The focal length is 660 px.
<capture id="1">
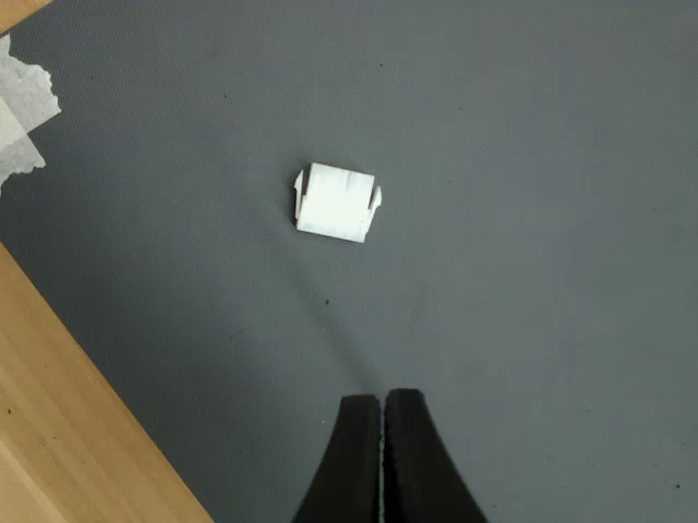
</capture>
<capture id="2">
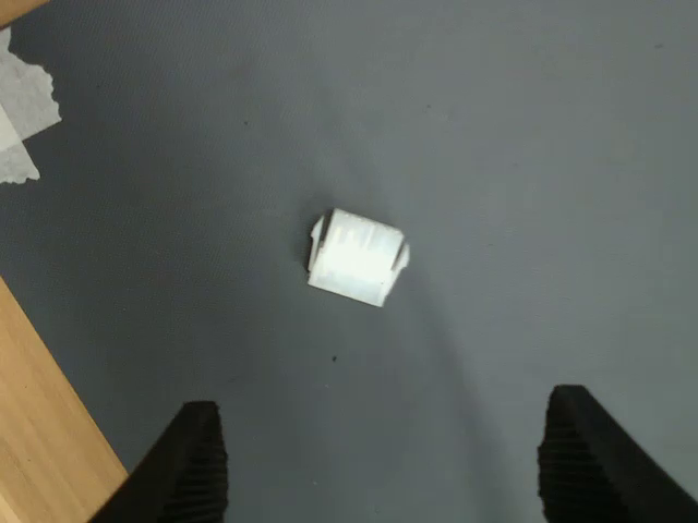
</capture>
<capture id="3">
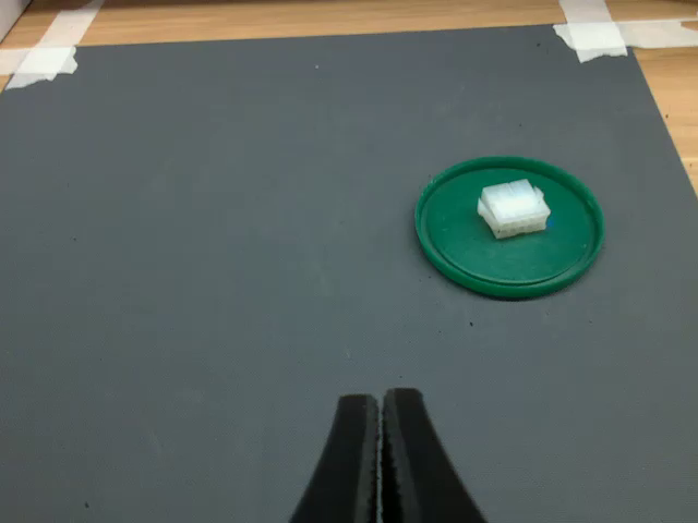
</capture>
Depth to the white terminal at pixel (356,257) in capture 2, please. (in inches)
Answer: Maybe 8.0 inches.
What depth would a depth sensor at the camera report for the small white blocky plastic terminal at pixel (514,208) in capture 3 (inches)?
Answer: I'd say 12.0 inches.
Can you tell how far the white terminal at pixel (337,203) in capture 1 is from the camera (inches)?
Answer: Depth: 9.2 inches.
